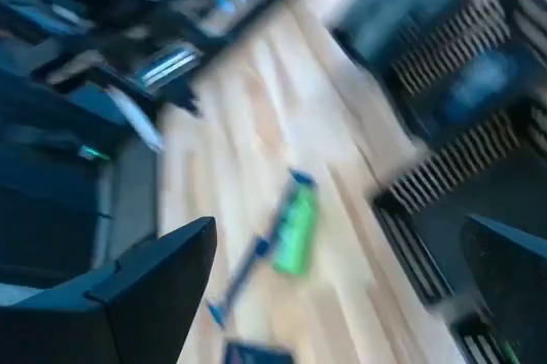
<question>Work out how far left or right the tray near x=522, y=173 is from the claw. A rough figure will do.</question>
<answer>167 millimeters right, more or less.</answer>
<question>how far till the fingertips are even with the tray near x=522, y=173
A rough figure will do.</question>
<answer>About 170 millimeters.</answer>
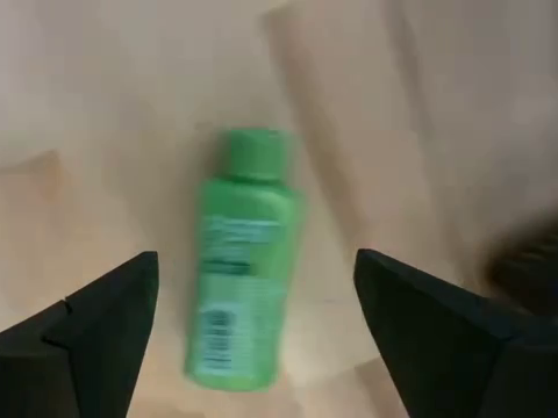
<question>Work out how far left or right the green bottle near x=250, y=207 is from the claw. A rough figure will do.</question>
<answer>3 millimeters left, more or less.</answer>
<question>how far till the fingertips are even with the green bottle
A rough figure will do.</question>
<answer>About 23 millimeters.</answer>
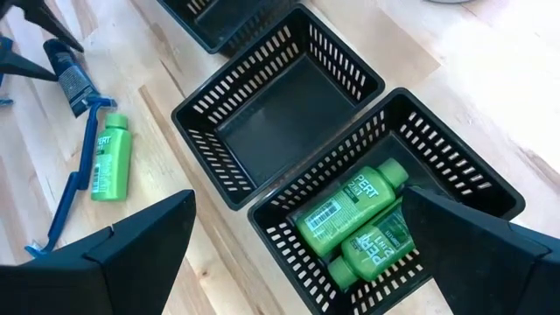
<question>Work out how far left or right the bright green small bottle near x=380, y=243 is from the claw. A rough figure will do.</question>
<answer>67 millimeters right, more or less.</answer>
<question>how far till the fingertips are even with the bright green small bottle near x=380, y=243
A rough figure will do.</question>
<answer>About 83 millimeters.</answer>
